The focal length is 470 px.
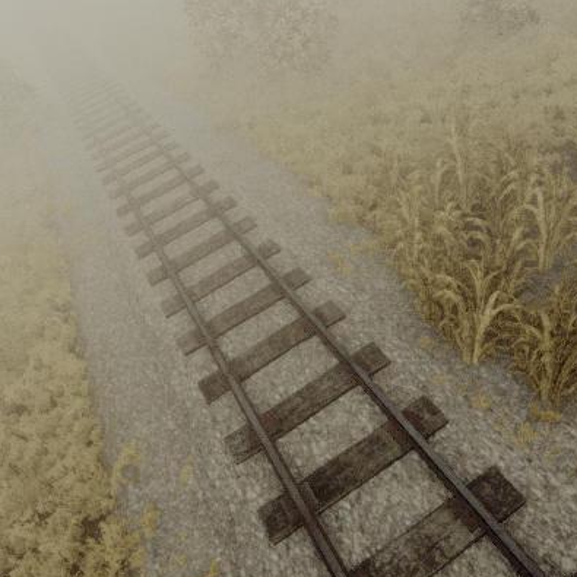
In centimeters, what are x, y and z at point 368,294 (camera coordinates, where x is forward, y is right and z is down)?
(799, 128, 4)

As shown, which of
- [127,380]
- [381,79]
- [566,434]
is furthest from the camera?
[381,79]

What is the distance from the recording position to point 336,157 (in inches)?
435

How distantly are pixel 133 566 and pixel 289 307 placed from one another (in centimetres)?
409

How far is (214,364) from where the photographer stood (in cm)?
758

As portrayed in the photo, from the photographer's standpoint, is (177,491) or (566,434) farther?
(177,491)

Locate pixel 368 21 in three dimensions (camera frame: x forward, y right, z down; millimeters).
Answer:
(16735, 3010, -10060)

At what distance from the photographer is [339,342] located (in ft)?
24.0

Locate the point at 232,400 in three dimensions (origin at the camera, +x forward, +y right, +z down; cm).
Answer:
(707, -85, 159)

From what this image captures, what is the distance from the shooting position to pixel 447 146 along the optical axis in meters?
10.0

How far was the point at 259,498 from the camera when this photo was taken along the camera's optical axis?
6.10 metres

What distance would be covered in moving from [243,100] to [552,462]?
1286 centimetres

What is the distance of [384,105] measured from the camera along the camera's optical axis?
39.0 ft

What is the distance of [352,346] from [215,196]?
17.7 ft

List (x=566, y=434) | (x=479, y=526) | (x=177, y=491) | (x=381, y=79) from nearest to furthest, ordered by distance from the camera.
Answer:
(x=479, y=526) < (x=566, y=434) < (x=177, y=491) < (x=381, y=79)

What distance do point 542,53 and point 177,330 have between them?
11344 millimetres

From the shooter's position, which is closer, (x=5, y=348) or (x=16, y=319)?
(x=5, y=348)

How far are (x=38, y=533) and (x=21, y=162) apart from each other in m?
13.7

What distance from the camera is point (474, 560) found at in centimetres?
530

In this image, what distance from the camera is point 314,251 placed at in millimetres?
8882

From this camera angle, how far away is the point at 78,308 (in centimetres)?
975

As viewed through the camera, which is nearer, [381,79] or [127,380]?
[127,380]
